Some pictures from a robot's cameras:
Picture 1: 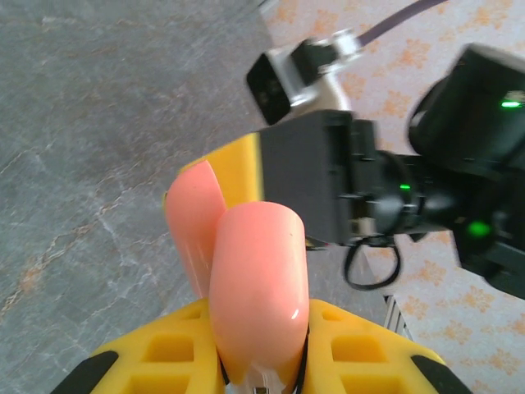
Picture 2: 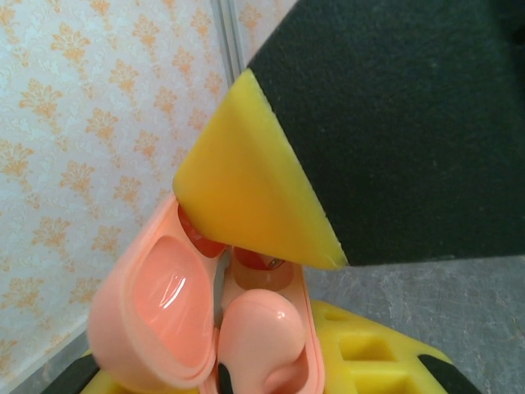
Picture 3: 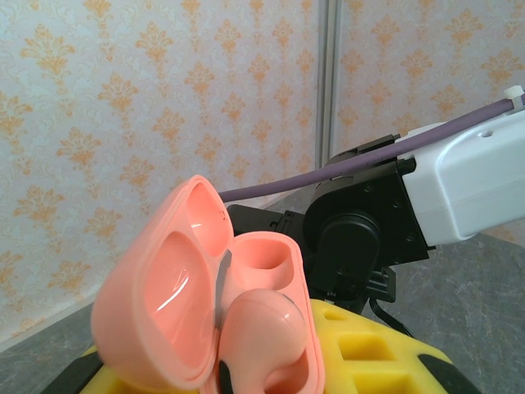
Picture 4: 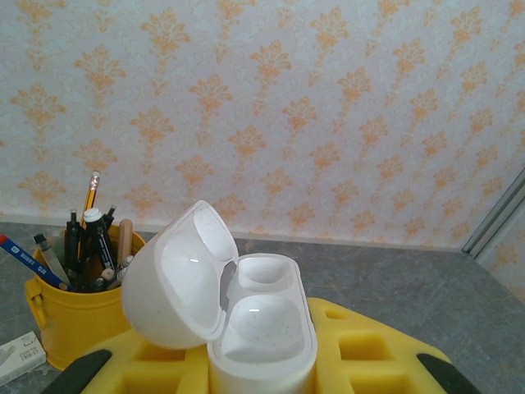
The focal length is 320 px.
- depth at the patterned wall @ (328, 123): 0.528 m
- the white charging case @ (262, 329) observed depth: 0.069 m
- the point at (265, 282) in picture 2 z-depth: 0.075 m
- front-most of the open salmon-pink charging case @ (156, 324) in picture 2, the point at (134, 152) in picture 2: the open salmon-pink charging case @ (156, 324) in picture 2
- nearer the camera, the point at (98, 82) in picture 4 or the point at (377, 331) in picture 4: the point at (377, 331) in picture 4
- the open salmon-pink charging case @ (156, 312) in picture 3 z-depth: 0.056 m
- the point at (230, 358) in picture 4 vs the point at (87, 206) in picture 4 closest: the point at (230, 358) in picture 4
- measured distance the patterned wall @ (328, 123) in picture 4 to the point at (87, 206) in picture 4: 0.378 m
